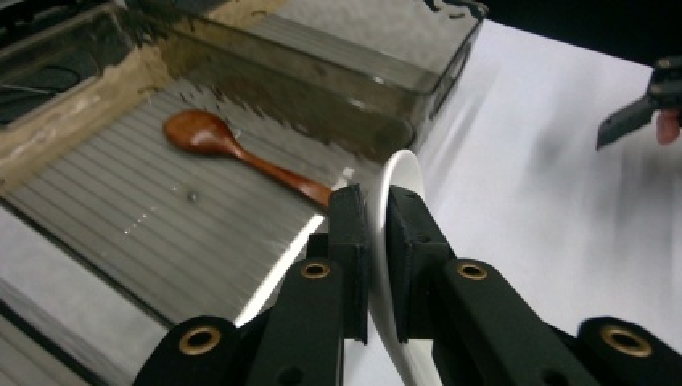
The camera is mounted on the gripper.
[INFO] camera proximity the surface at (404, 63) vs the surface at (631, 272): The surface at (631, 272).
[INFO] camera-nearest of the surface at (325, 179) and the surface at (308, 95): The surface at (308, 95).
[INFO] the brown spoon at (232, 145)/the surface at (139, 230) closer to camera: The surface at (139, 230).
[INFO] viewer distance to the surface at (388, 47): 36.8 centimetres.
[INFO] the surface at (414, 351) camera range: 8.5 centimetres.
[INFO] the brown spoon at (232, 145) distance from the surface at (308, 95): 8.3 centimetres.
